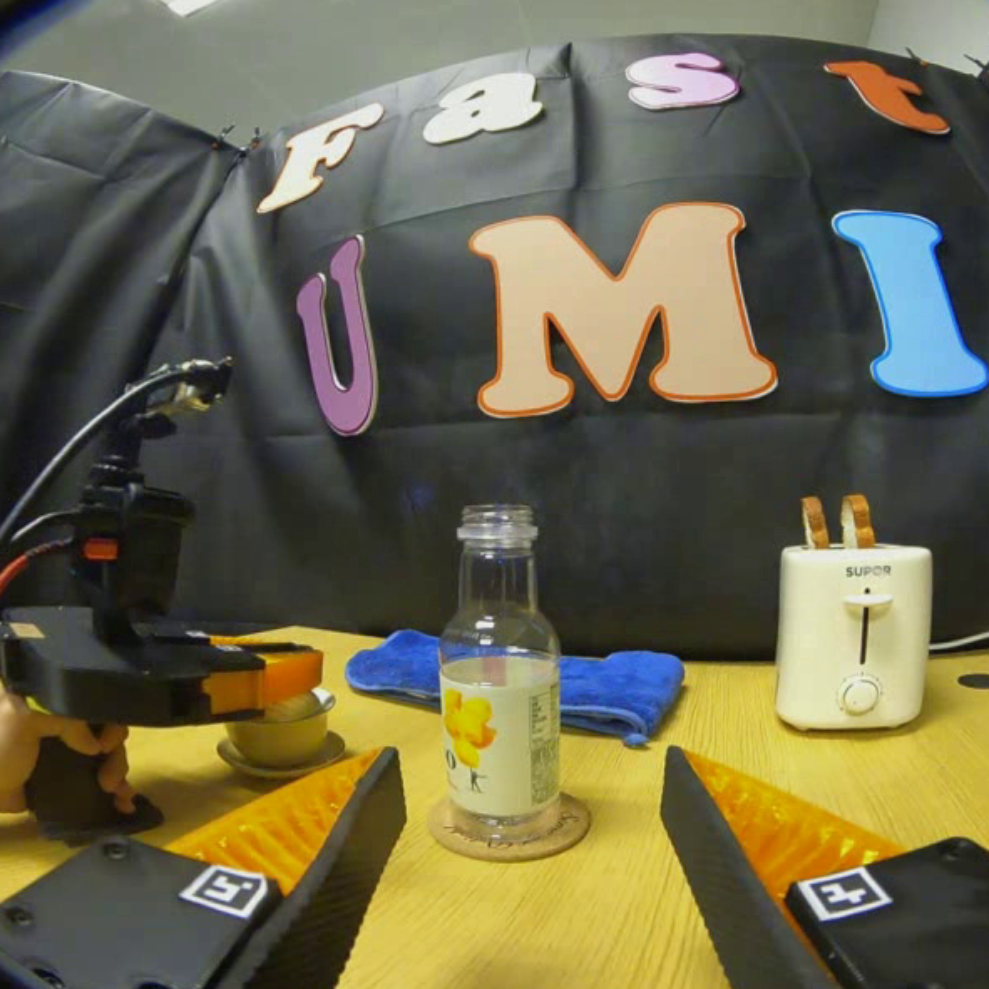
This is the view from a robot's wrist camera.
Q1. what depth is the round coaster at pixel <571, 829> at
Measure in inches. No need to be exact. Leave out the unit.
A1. 11

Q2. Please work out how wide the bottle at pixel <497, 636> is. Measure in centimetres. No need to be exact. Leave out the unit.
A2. 6

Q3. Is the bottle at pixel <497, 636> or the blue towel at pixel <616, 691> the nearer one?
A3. bottle

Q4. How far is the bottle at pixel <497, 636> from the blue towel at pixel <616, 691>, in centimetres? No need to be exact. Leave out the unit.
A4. 24

